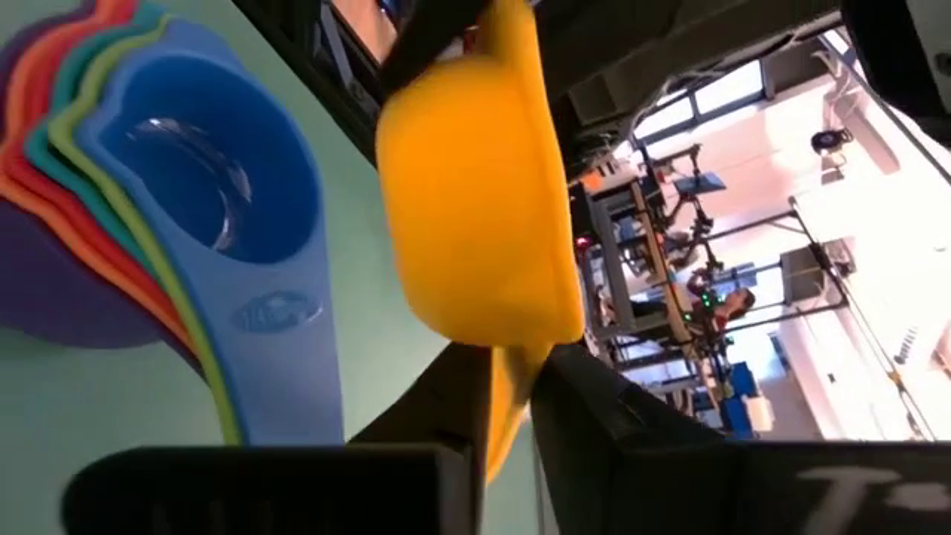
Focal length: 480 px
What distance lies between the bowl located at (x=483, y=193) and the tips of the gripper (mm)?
Something like 50 mm.
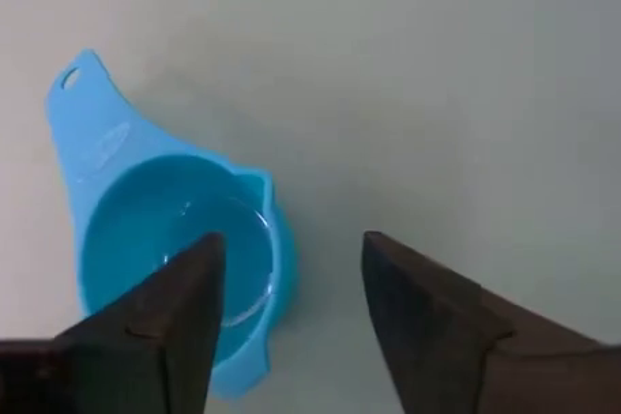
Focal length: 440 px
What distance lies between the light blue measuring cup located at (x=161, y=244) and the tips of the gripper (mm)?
Something like 72 mm.
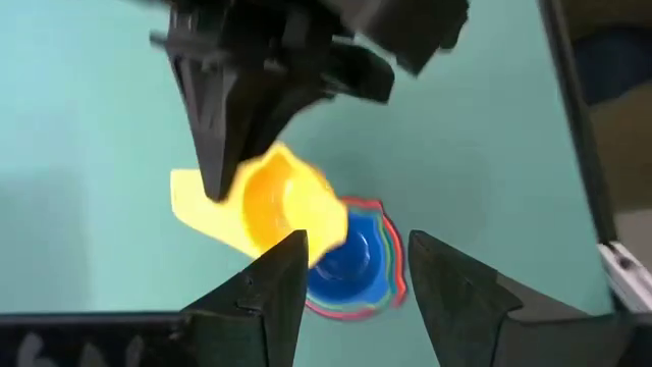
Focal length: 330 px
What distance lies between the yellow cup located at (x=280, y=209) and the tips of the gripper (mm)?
Something like 77 mm.
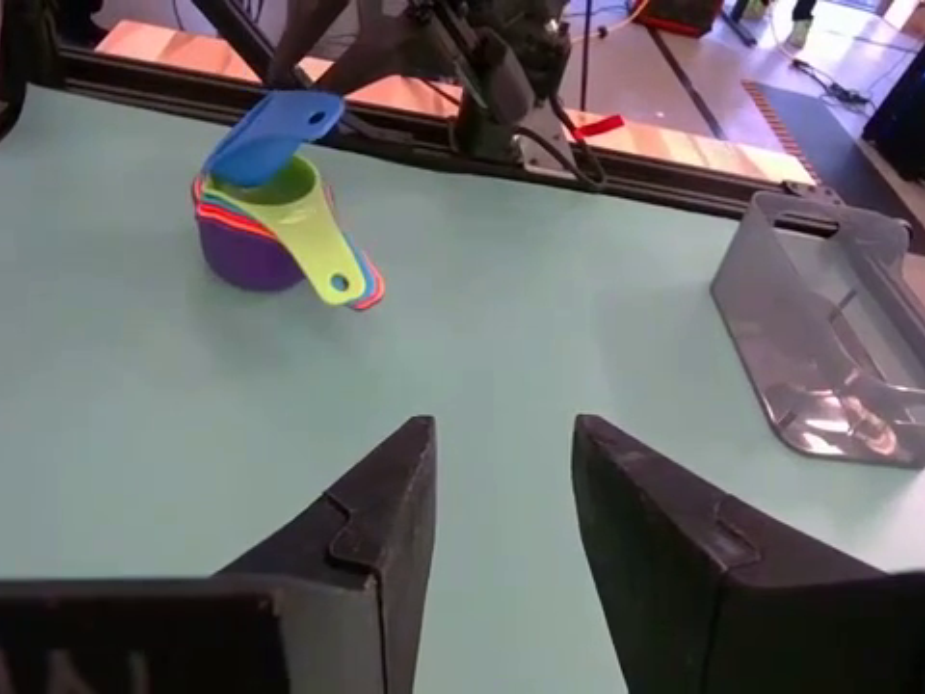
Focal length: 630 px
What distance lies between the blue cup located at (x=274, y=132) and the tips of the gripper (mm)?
Something like 265 mm.
